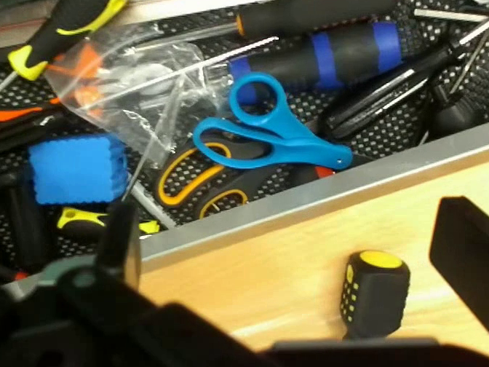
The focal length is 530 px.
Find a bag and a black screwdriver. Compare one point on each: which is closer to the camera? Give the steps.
Bag: pixel (140, 108), depth ≈ 41.9 cm
Black screwdriver: pixel (375, 295), depth ≈ 32.3 cm
Depths: 32.3 < 41.9
Answer: black screwdriver
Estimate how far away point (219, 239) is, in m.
0.380
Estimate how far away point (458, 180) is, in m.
0.347
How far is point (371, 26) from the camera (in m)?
0.427
